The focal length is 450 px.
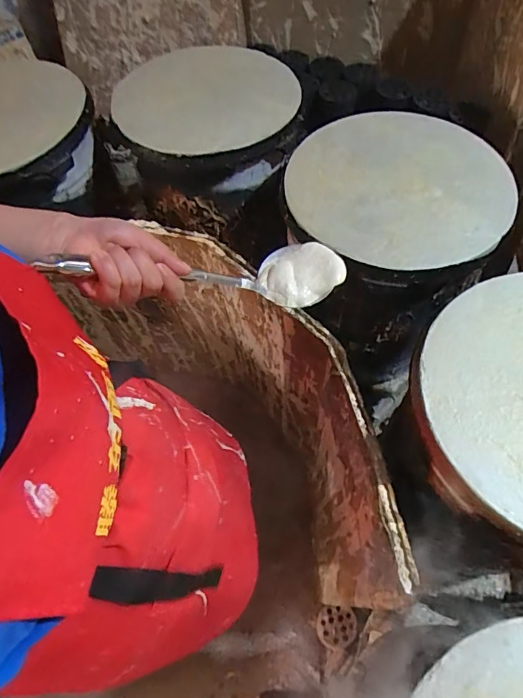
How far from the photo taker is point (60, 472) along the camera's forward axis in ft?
0.899

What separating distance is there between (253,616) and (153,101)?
49.97 inches

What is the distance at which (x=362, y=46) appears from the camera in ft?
4.826

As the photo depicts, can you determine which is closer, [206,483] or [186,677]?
[206,483]

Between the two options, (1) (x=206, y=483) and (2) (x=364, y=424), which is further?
(2) (x=364, y=424)

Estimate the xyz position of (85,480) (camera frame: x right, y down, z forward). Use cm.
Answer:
(-11.6, 8.6, 29.7)

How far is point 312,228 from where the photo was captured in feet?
2.410

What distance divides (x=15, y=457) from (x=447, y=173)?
0.785m

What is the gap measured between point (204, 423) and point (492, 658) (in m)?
0.467

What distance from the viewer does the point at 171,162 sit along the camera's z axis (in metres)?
0.877

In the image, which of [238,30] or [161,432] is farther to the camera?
[238,30]

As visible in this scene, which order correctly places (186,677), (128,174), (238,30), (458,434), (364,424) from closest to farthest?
(458,434) < (364,424) < (186,677) < (238,30) < (128,174)

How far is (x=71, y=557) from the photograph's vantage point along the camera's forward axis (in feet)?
0.928

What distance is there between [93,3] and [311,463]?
1.584 meters

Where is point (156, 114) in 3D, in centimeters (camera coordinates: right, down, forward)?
(-20.0, -44.7, 86.4)

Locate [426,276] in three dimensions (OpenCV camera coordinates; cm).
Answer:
(25.5, -11.2, 69.7)

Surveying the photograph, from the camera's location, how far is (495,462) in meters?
0.524

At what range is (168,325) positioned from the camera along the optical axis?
123.4 centimetres

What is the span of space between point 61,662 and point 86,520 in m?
0.205

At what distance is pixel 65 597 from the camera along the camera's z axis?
27.6 centimetres

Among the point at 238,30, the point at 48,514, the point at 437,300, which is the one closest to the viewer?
the point at 48,514

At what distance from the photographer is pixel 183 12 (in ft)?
4.545

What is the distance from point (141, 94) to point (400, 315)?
0.660 metres
